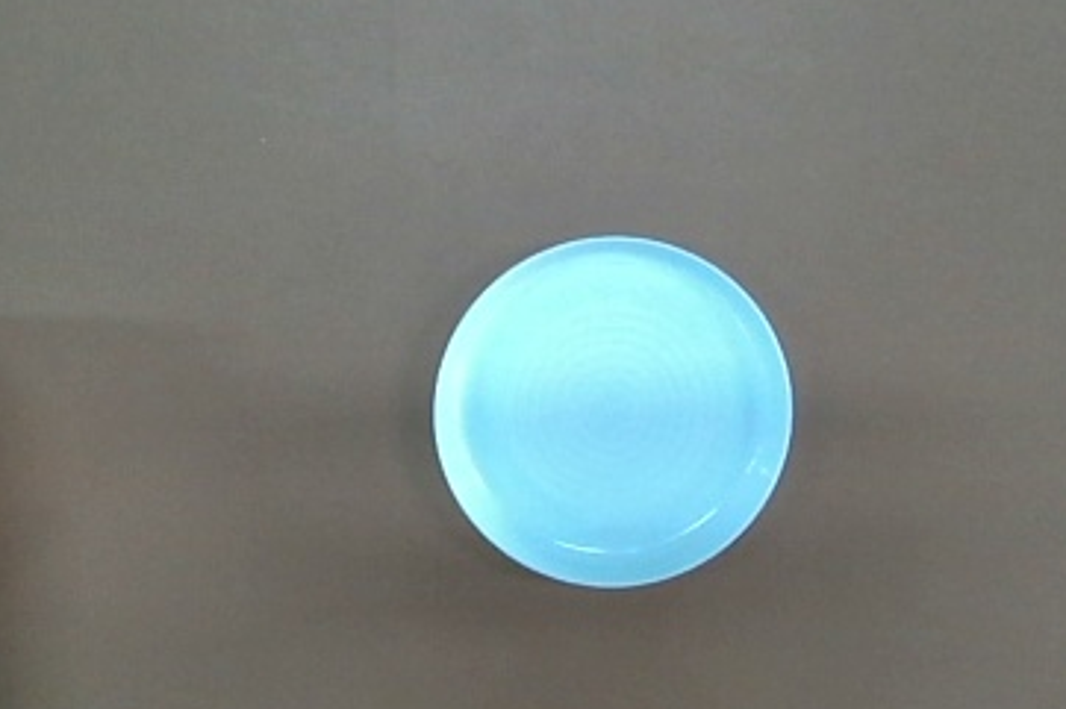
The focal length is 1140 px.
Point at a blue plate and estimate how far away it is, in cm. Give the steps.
Location: (611, 410)
Edge pixels: (488, 288), (738, 537)
Span in pixels = √((738 − 488)² + (537 − 288)²) = 353 px
Real span ≈ 18.4 cm
Distance = focal length × real span ÷ span in pixels = 1140 × 18.4 ÷ 353 = 59.4 cm
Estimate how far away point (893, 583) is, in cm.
61.9
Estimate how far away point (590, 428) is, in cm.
60.1
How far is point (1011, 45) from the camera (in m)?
0.570
